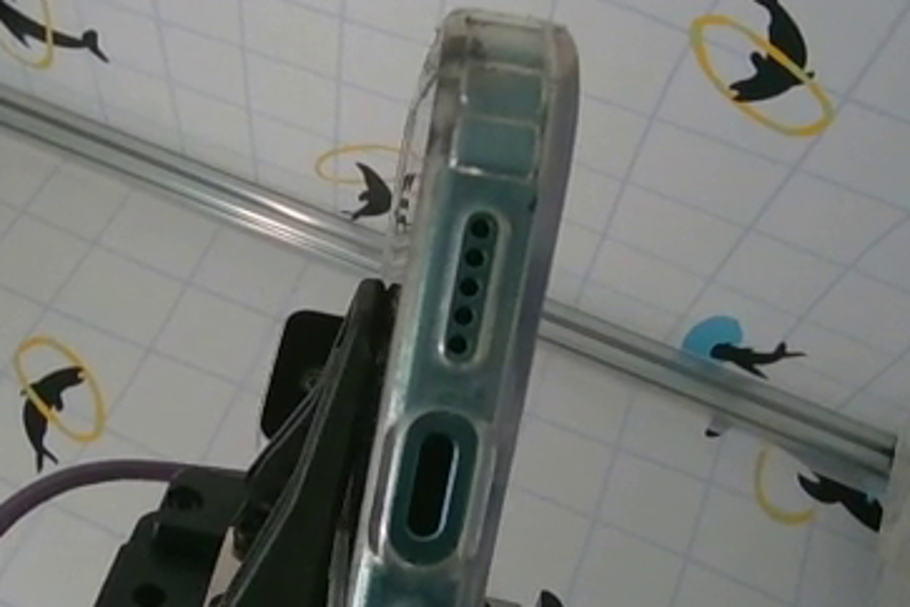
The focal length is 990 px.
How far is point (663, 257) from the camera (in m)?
0.77
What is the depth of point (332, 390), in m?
0.16
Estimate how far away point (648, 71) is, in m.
0.63
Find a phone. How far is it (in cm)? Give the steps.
Position in the image: (485, 164)
Edge pixels: (379, 420), (513, 445)
Size in pixels = √((513 − 379)² + (445 − 420)²) = 136 px
True size ≈ 1.1 cm
Depth = focal length × true size / size in pixels = 990 × 1.1 / 136 = 8.0 cm
